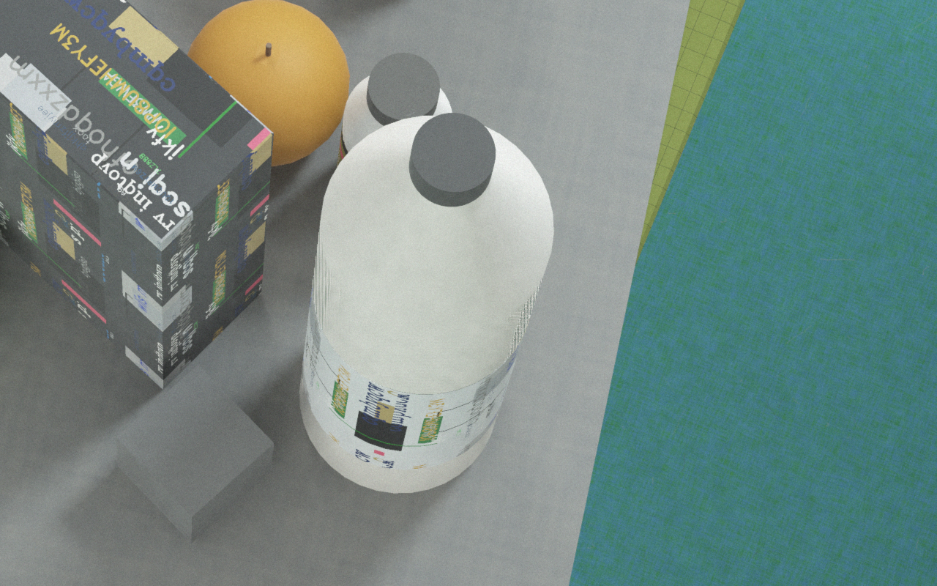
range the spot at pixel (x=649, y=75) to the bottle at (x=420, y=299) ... 0.34 m
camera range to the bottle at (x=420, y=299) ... 1.25 m
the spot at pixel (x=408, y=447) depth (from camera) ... 1.41 m
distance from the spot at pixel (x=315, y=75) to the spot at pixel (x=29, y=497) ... 0.22 m
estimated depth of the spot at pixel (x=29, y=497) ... 1.47 m
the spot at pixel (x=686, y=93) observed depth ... 1.55 m
